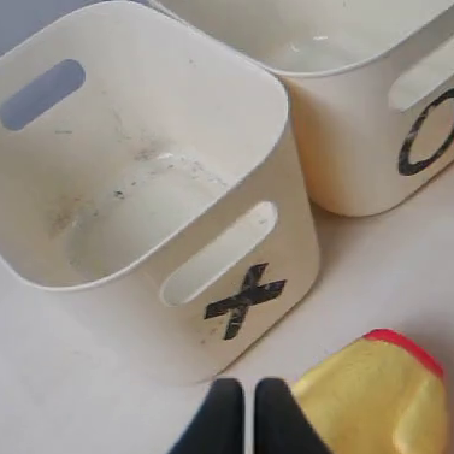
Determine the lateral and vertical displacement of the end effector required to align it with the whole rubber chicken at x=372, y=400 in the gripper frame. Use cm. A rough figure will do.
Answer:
right: 6 cm, then down: 10 cm
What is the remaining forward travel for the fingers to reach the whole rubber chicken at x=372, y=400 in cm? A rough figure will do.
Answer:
16 cm
